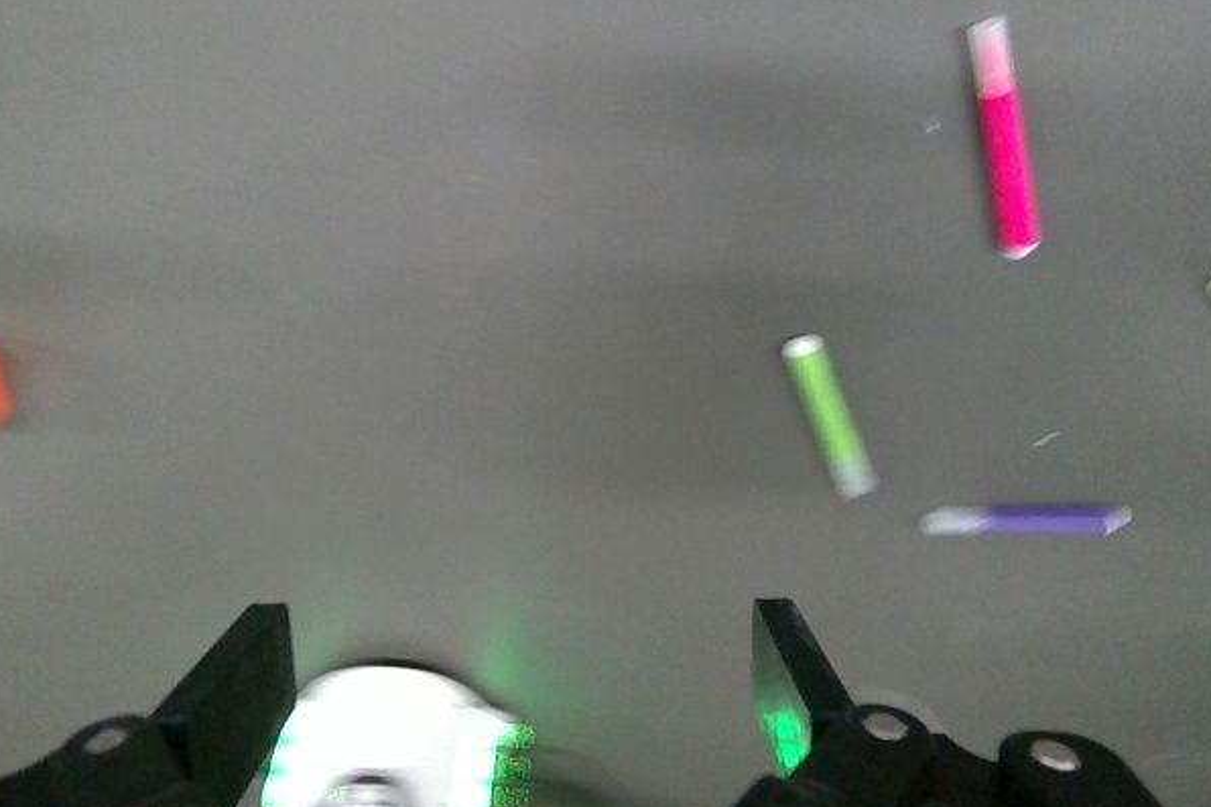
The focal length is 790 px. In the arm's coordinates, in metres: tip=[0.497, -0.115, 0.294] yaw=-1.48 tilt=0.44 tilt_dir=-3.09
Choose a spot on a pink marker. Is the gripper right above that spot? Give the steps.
Pink marker: pixel (990, 41)
Spot straight below the gripper: (563, 184)
Offset right in the image: about 0.210 m
Offset up in the image: about 0.070 m
Image right, in the arm's axes = (cos(yaw), sin(yaw)) = (cos(-1.48), sin(-1.48)) = (0.091, -0.996)
Image up, in the arm's axes = (-sin(yaw), cos(yaw)) = (0.996, 0.091)
Move = offset right * image right + offset up * image up = 0.210 * (0.091, -0.996) + 0.070 * (0.996, 0.091) = (0.089, -0.203) m
New position = tip + move = (0.497, -0.115) + (0.089, -0.203) = (0.586, -0.318) m
Distance to move = sqrt(0.089^2 + (-0.203)^2) = 0.222 m
Lined up (within 0.02 m)? 0.222 >= 0.02, so no
